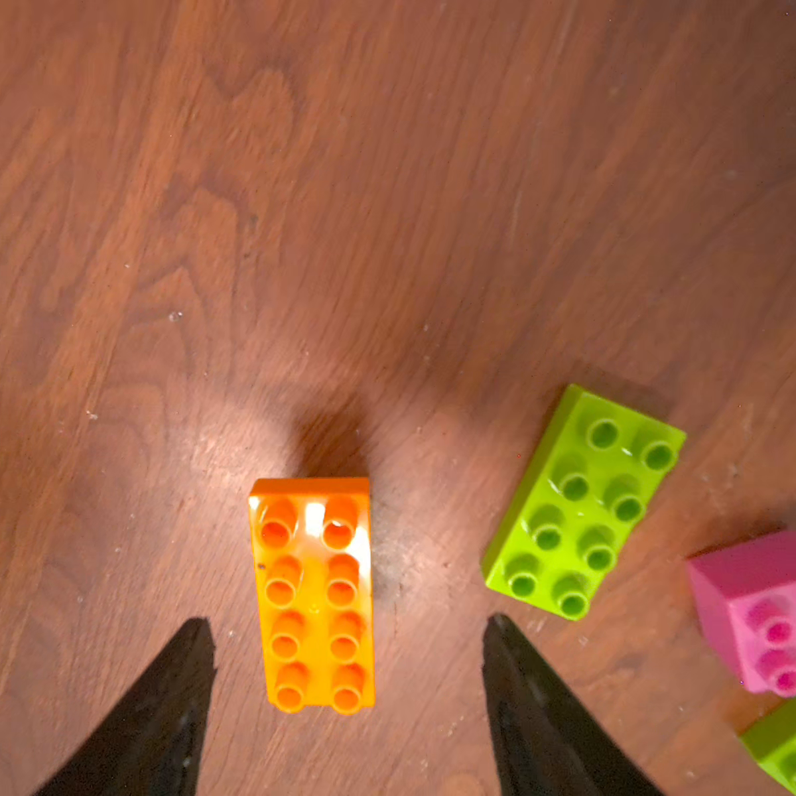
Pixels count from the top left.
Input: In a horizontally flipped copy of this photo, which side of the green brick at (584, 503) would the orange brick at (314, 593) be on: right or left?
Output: right
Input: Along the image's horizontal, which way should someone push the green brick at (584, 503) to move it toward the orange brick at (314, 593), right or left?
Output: left
